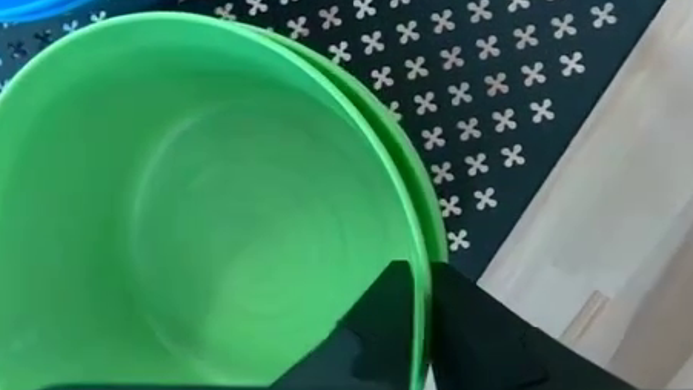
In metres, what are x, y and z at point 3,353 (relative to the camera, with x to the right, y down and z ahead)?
(-0.083, 0.039, 0.126)

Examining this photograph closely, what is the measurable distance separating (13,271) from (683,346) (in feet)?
1.094

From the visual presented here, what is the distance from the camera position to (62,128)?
5.11 inches

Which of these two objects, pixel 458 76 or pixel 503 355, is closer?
pixel 503 355

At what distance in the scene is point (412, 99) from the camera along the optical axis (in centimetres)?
16.7

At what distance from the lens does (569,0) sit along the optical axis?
0.151 m

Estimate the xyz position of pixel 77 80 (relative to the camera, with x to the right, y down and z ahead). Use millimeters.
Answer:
(-63, -27, 122)

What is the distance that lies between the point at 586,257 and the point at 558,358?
0.840ft

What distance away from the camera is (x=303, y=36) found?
0.565 feet

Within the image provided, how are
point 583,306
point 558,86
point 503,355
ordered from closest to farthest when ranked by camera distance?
point 503,355 < point 558,86 < point 583,306

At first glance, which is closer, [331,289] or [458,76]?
[331,289]

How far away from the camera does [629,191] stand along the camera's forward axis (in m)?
0.278

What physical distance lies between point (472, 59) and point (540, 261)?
179 millimetres

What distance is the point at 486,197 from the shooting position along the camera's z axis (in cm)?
16.6

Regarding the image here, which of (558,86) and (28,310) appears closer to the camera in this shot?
(28,310)

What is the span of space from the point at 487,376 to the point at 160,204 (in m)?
0.114

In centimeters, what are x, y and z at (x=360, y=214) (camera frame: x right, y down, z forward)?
(0.4, 0.5, 13.2)

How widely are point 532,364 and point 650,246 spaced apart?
0.268 metres

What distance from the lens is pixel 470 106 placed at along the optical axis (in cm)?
16.3

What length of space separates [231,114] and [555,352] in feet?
0.338

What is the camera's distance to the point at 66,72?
0.390ft

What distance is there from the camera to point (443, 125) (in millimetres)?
166

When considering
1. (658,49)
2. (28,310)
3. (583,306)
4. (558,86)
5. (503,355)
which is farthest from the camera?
(583,306)
